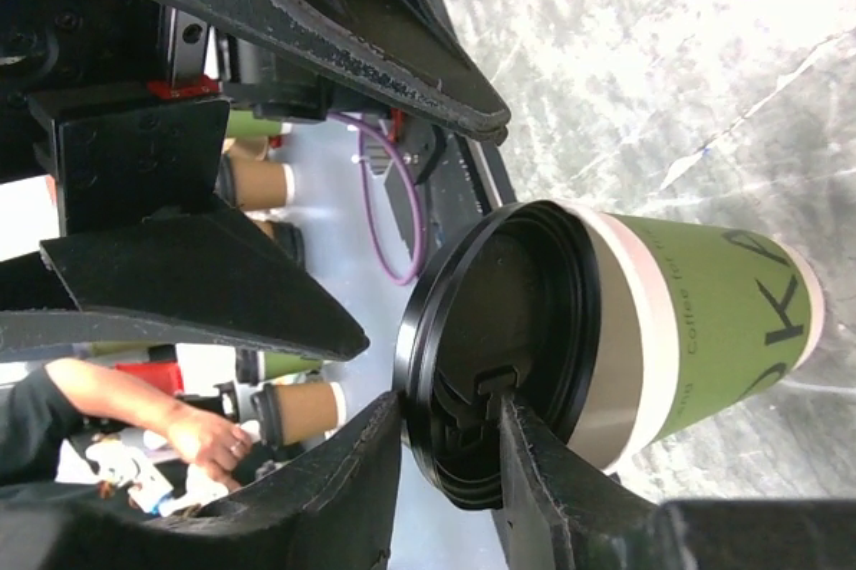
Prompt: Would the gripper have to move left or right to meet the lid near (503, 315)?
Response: Right!

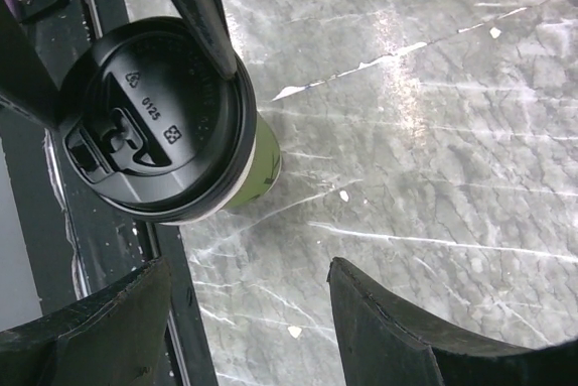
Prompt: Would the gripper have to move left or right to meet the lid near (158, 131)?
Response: Left!

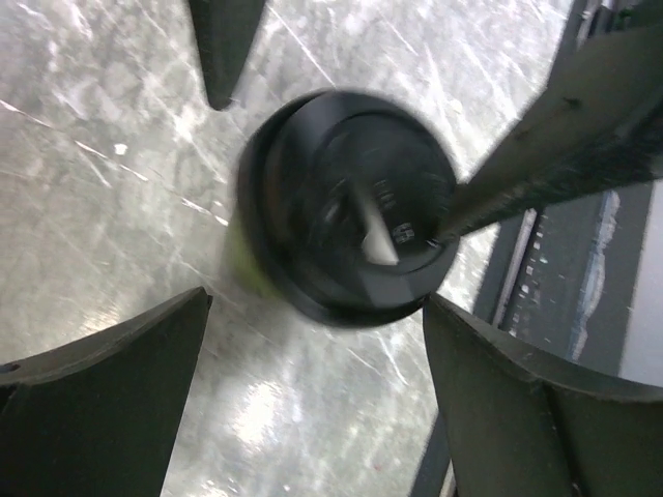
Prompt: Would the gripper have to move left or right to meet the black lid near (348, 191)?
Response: Right!

